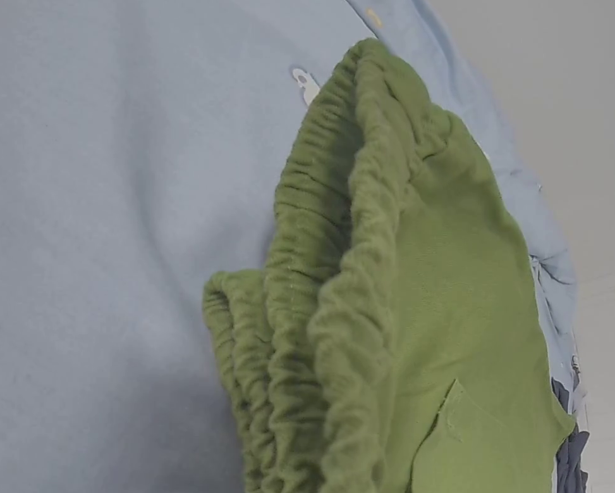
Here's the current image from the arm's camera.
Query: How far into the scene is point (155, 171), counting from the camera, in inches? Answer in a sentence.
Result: From the viewpoint of this photo, point (155, 171) is 3.4 in away.
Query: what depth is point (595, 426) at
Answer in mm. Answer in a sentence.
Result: Point (595, 426) appears at a camera distance of 673 mm.
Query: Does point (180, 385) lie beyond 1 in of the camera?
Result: Yep
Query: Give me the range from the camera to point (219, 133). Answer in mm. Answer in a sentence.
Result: The distance from the camera to point (219, 133) is 112 mm.
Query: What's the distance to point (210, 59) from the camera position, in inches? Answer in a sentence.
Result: The camera sees point (210, 59) at a depth of 5.0 in.
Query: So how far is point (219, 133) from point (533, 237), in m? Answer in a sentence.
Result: The direct distance between point (219, 133) and point (533, 237) works out to 0.669 m.
